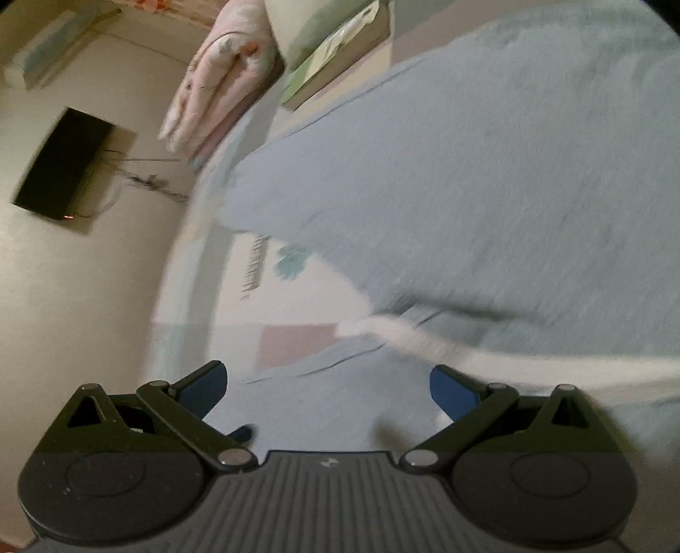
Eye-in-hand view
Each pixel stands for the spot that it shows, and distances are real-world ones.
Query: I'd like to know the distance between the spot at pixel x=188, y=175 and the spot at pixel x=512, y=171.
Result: The spot at pixel x=188, y=175 and the spot at pixel x=512, y=171 sit about 216.3 cm from each other.
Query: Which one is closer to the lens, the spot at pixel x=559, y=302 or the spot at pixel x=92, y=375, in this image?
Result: The spot at pixel x=559, y=302 and the spot at pixel x=92, y=375 differ in depth, and the closer of them is the spot at pixel x=559, y=302.
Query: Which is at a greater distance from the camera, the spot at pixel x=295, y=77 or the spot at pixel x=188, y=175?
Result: Of the spot at pixel x=295, y=77 and the spot at pixel x=188, y=175, the more remote from the camera is the spot at pixel x=188, y=175.
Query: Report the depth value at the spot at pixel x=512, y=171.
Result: The camera is separated from the spot at pixel x=512, y=171 by 15.6 cm.
